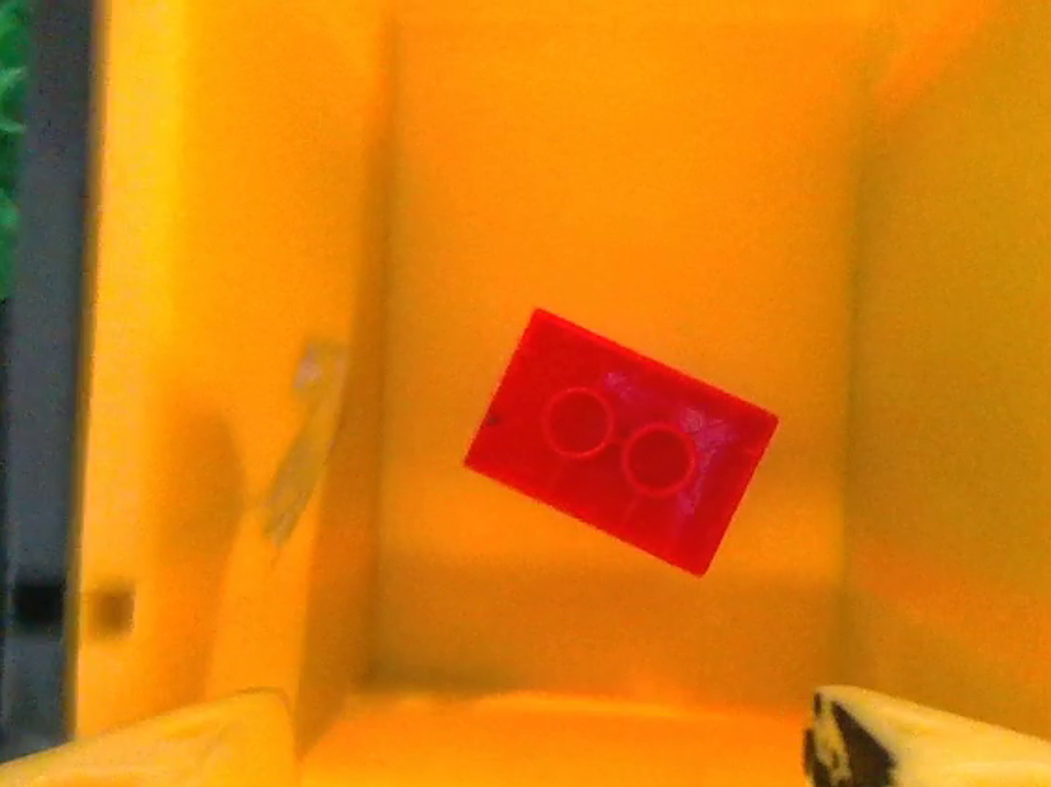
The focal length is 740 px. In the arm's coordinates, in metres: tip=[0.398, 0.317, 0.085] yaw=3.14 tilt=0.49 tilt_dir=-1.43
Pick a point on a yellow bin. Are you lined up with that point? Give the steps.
Yellow bin: pixel (857, 213)
Going straight down, the gripper lands at: (569, 621)
Gap right in the image ~ 0.060 m
Gap up in the image ~ 0.084 m
Image right, in the arm's axes = (cos(yaw), sin(yaw)) = (cos(3.14), sin(3.14)) = (-1.000, 0.002)
Image up, in the arm's axes = (-sin(yaw), cos(yaw)) = (-0.002, -1.000)
Move = gap right * image right + gap up * image up = 0.060 * (-1.000, 0.002) + 0.084 * (-0.002, -1.000) = (-0.060, -0.084) m
Target = tip + move = (0.398, 0.317) + (-0.060, -0.084) = (0.338, 0.233) m
Length of the move = sqrt((-0.060)**2 + (-0.084)**2) = 0.103 m
Lined up (within 0.02 m)? 0.103 >= 0.02, so no
